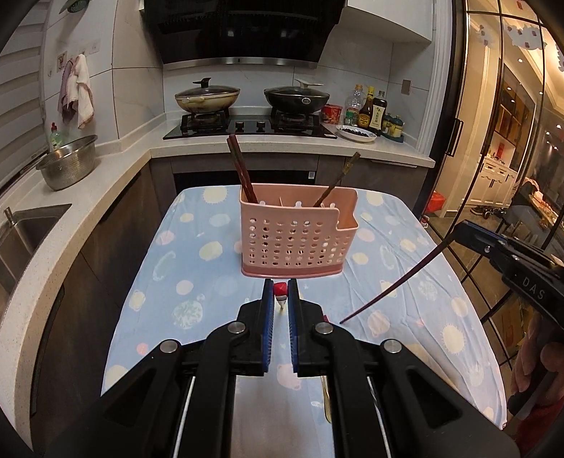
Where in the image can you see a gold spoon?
(327,400)

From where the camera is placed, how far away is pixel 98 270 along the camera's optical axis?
41.2 cm

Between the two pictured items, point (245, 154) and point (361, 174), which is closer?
point (245, 154)

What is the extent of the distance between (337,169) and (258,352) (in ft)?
2.994

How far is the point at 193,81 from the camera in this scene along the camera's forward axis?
1.011 m

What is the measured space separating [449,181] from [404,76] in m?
1.318

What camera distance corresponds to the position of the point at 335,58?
1.028m

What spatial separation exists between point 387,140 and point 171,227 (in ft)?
3.726

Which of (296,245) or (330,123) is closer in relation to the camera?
(296,245)

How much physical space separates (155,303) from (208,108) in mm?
863

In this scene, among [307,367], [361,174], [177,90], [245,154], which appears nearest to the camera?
[307,367]

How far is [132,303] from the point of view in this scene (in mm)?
290

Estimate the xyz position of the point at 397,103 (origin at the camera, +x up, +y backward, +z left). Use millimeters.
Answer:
(790, -1099, -734)

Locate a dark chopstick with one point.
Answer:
[395, 285]

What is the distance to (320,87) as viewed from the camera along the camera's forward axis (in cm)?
114.3

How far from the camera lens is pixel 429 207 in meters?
1.275

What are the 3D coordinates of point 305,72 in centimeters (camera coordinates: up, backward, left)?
(93.4, -107.5, -14.4)

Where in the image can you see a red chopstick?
(280, 291)

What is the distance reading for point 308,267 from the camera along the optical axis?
0.371 meters

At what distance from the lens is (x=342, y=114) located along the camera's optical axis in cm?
122.5

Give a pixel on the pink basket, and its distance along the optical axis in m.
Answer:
(298, 235), 0.321 m
